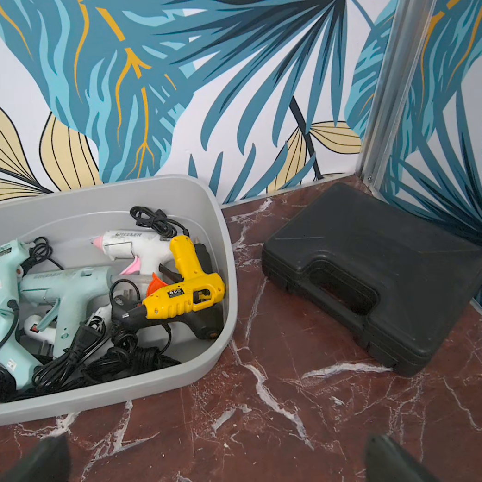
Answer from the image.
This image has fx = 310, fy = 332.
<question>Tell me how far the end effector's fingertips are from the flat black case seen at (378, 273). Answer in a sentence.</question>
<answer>Measured at the fingertips, my distance to the flat black case is 357 mm.</answer>
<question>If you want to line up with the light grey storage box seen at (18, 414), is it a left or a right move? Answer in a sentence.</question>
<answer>Aligning the TCP with the light grey storage box requires a shift to the left.</answer>
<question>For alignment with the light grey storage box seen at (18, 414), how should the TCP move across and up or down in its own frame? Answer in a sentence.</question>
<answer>The in-plane displacement from the gripper axis to the light grey storage box seen at (18, 414) amounts to 194 mm to the left and 164 mm down.</answer>
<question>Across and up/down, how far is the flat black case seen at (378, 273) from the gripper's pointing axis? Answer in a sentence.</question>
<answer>To line the gripper up with the flat black case seen at (378, 273) in its own frame, it should move 200 mm to the right and 84 mm down.</answer>
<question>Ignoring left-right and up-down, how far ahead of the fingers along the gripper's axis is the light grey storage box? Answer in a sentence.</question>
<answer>Measured along the approach axis, the fingertips are short of the light grey storage box by 153 mm.</answer>
